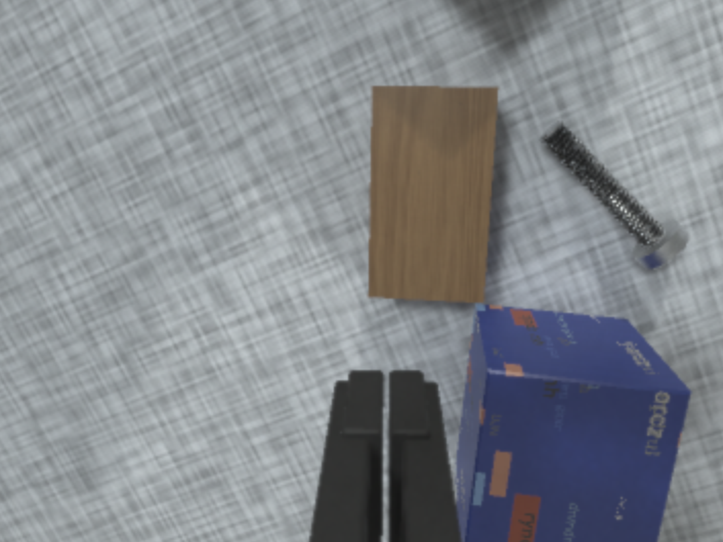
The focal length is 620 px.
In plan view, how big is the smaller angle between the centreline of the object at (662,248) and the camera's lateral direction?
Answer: 44°
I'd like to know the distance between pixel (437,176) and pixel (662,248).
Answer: 0.08 m
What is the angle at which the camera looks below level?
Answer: 74°
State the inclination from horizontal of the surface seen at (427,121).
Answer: 0°
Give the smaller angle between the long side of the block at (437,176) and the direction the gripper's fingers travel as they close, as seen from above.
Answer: 89°
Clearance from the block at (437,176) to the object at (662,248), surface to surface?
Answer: 0.02 m
